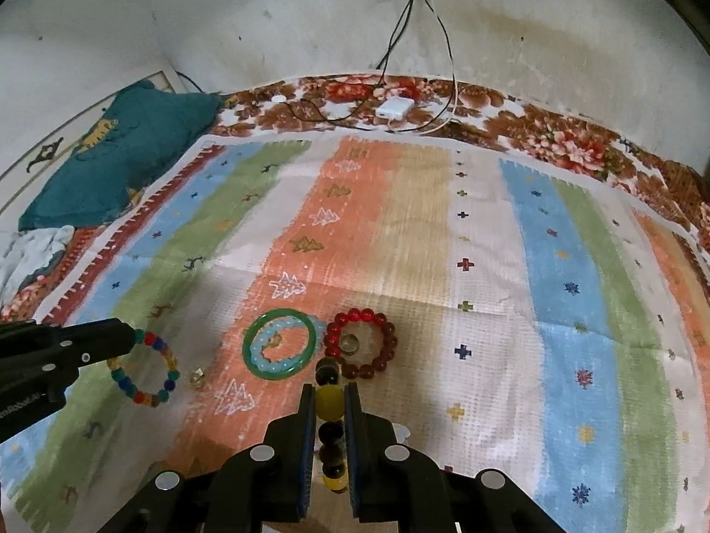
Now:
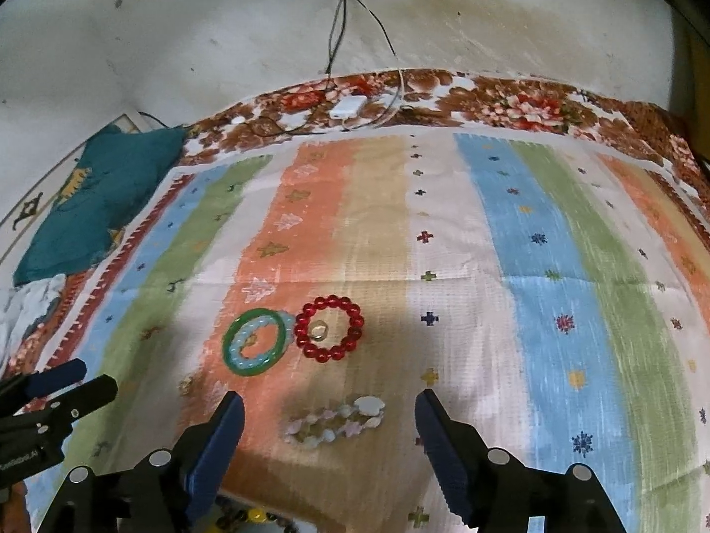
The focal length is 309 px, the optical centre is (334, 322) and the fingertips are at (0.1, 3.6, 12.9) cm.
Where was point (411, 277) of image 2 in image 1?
[448, 304]
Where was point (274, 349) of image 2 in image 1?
[301, 356]
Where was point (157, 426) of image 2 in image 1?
[161, 417]
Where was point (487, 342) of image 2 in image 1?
[514, 387]
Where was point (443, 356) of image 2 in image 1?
[471, 393]
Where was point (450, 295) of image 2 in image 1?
[485, 332]
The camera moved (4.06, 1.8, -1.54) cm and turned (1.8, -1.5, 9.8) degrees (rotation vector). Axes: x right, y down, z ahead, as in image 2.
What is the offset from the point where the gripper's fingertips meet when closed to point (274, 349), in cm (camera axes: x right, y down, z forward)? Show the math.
Same point in image 1: (301, 356)
Lens distortion: small
Corrected for the turn = (301, 356) rotated by (-1.8, 1.5, -9.8) degrees = (316, 370)
Shift in x = 316 − 274 = 42 px
Pixels from centre = 316 − 334 = -18 px
Depth = (focal length × move right − pixels from centre × move ahead) ÷ shift = (309 × 4.06 − (-18) × (-1.54)) ÷ 42 = (1254.54 − 27.72) ÷ 42 = 1226.82 ÷ 42 = 29.2 cm
Right of the camera ≈ -5.8 cm
Down from the camera ≈ 2.6 cm
Offset = (right, down, depth) − fingertips = (-5.8, 2.6, 29.2) − (0.1, 3.6, 12.9) = (-5.9, -1.0, 16.3) cm
Between the fingers? no
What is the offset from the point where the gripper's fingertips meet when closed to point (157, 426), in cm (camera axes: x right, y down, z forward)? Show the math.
Same point in image 1: (161, 417)
Lens distortion: too large to triangulate
Depth by eye ≈ 26.5 cm
Right of the camera ≈ -18.0 cm
Down from the camera ≈ 10.6 cm
Offset = (right, down, depth) − fingertips = (-18.0, 10.6, 26.5) − (0.1, 3.6, 12.9) = (-18.1, 7.0, 13.6) cm
Between the fingers? no
